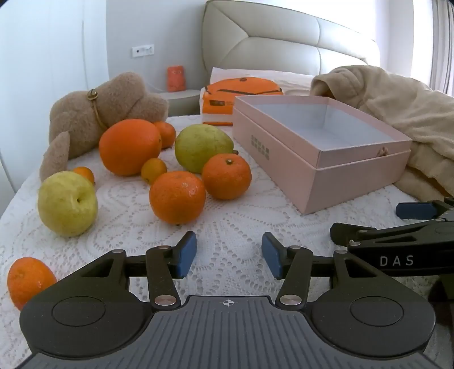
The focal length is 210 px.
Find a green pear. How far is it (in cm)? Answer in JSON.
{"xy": [203, 147], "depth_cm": 22.0}
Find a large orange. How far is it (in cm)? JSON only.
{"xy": [128, 146], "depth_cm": 21.3}
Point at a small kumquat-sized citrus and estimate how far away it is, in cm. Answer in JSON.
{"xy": [153, 170], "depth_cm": 21.9}
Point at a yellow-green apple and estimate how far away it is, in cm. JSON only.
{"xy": [67, 204], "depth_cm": 13.6}
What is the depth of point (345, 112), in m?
0.320
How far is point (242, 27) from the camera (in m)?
1.167
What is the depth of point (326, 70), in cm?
145.7
